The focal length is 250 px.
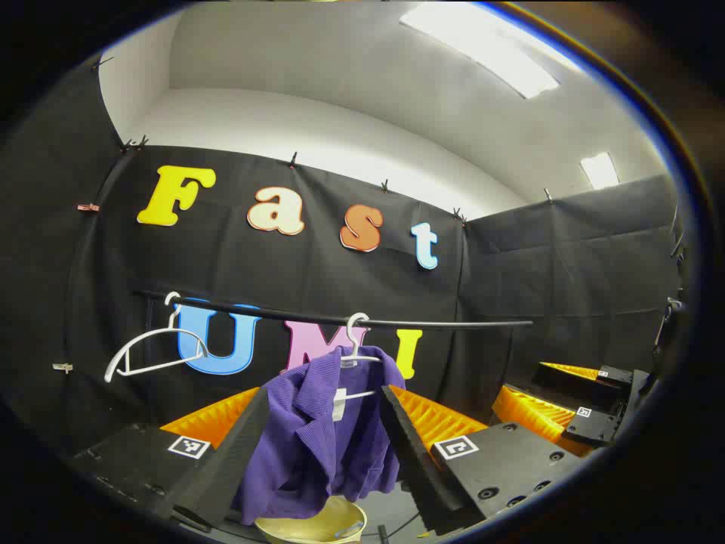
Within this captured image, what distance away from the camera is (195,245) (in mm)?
751

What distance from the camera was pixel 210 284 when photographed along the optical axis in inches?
29.29

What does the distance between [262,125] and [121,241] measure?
49.76 inches

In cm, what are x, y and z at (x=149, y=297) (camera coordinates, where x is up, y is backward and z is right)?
(-6.6, -40.1, -49.4)

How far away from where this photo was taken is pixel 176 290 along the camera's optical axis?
67.9cm

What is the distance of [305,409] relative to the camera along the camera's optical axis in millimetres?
318

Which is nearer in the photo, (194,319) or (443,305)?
(194,319)

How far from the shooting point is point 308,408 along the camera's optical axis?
0.320 metres

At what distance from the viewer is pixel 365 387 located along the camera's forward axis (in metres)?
0.455

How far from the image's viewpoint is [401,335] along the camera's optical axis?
3.260ft

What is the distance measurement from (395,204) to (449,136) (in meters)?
1.456

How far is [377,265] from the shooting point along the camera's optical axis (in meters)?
1.061

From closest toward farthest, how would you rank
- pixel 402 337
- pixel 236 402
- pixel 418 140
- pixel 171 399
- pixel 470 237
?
pixel 236 402 → pixel 171 399 → pixel 402 337 → pixel 470 237 → pixel 418 140

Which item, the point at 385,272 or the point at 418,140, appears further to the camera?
the point at 418,140

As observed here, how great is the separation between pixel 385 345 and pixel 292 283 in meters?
0.472

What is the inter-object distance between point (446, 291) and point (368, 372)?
2.775 feet

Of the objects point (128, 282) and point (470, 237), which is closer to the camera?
point (128, 282)

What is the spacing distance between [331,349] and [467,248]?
0.947m

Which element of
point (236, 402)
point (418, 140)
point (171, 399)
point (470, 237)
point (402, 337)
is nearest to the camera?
point (236, 402)

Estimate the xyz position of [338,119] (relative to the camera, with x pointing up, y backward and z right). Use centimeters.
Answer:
(141.9, -159.9, -13.5)

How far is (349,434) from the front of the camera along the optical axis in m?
0.397

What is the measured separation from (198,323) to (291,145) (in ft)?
4.316

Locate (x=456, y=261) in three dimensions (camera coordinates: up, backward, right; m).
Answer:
(0.070, -1.268, 0.524)
